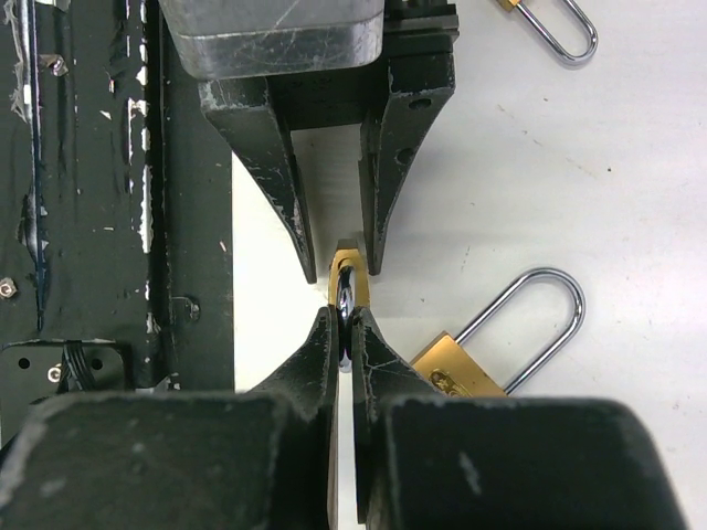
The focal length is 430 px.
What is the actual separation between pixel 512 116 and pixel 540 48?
40 mm

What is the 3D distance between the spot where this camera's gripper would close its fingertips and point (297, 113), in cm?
9.2

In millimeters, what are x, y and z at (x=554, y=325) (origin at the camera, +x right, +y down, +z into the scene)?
(113, 33, 242)

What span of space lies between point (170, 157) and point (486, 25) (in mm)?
191

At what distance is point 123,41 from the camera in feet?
0.756

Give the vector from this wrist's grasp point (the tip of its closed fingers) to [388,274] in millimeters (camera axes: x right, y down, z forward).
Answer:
(21, -12, 91)

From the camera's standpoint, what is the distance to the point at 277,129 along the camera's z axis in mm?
142

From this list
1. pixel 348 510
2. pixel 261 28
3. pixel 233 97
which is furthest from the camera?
pixel 233 97

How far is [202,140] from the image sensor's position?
0.808 ft

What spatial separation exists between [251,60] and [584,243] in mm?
216

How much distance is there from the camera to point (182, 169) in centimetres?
25.0

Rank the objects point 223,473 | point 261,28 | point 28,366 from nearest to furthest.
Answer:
1. point 223,473
2. point 261,28
3. point 28,366

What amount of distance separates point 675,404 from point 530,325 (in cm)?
9.6

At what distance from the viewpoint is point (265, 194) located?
0.178m

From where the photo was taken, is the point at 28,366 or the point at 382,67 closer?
the point at 382,67

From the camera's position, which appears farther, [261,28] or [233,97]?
[233,97]

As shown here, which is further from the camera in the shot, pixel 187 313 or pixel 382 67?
pixel 187 313

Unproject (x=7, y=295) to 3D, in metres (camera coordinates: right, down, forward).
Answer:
(-0.188, 0.016, 0.231)

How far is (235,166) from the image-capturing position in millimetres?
236

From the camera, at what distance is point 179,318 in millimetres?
259

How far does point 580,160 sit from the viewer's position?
23.6cm

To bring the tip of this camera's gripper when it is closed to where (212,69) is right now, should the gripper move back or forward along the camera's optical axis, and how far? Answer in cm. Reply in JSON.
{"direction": "back", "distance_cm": 6.4}

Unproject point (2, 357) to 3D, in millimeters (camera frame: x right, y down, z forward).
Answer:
(-192, 50, 234)

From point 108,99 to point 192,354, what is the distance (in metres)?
0.151

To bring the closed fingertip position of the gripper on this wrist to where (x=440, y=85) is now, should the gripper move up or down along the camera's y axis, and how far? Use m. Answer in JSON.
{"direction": "up", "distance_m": 0.072}

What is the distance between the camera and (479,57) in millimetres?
232

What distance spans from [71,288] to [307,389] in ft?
0.711
